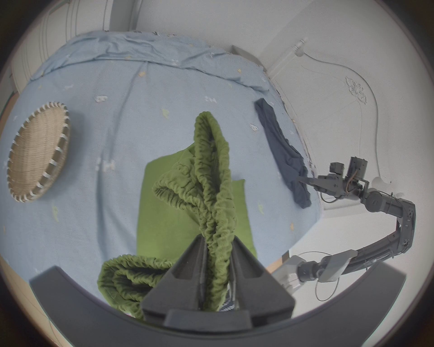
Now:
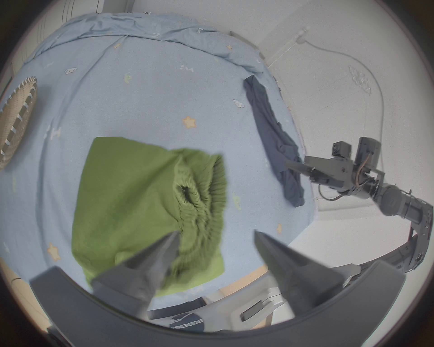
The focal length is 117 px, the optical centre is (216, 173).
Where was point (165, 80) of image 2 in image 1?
[197, 114]
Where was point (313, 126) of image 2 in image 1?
[315, 135]
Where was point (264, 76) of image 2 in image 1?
[270, 93]
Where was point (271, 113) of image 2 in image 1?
[279, 132]
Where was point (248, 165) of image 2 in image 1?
[266, 179]
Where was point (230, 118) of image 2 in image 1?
[250, 142]
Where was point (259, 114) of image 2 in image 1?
[270, 134]
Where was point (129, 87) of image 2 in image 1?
[170, 122]
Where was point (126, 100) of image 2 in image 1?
[172, 135]
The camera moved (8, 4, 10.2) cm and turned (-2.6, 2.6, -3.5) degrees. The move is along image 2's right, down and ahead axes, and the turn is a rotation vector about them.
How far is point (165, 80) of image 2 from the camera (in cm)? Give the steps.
Match in image 1: (197, 114)
Lens distortion: too large to triangulate
Depth ≈ 26.8 cm
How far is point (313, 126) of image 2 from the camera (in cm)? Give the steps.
Match in image 1: (315, 135)
Lens distortion: too large to triangulate
Depth ≈ 59.4 cm
